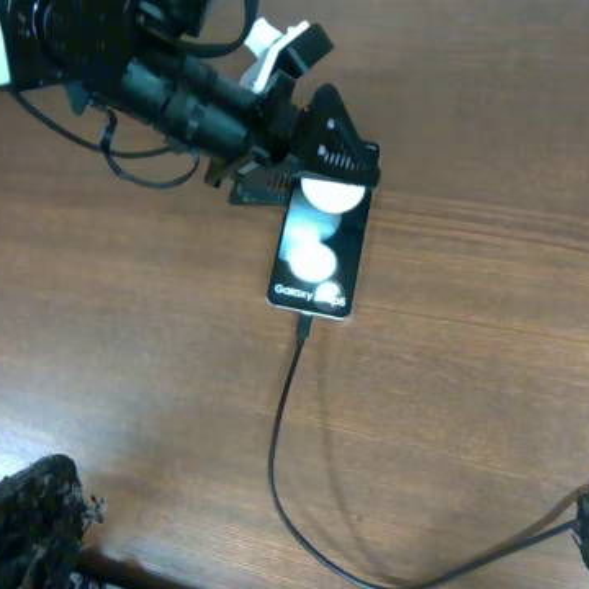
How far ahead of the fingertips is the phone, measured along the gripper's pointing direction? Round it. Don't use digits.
Thirty-five centimetres.

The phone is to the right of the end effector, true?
No.

